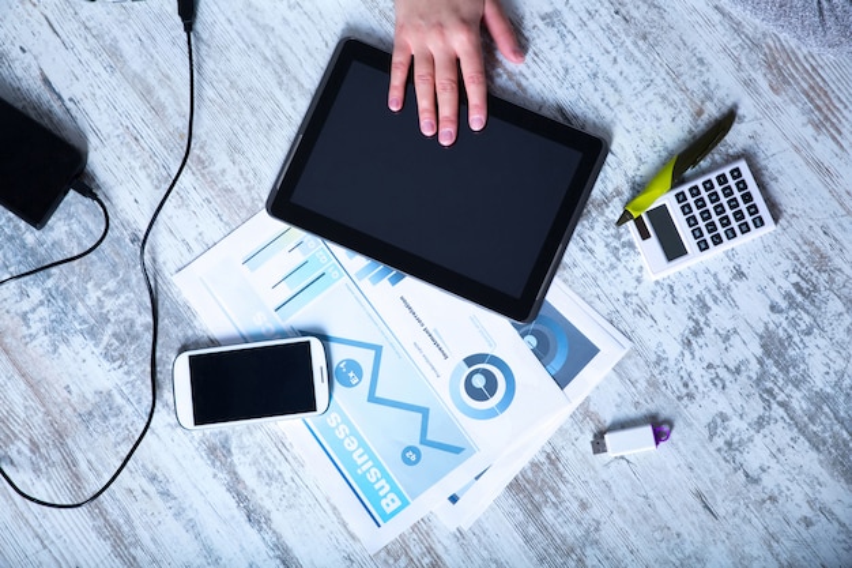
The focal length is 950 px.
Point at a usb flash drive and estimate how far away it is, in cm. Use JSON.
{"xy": [630, 440], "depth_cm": 81.3}
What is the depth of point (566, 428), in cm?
83.4
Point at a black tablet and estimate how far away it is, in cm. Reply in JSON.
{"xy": [438, 190], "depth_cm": 81.0}
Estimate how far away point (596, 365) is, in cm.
83.1
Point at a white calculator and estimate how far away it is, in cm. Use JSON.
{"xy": [701, 219], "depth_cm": 81.3}
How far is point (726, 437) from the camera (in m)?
0.823
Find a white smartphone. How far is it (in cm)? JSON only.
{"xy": [251, 383], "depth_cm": 84.2}
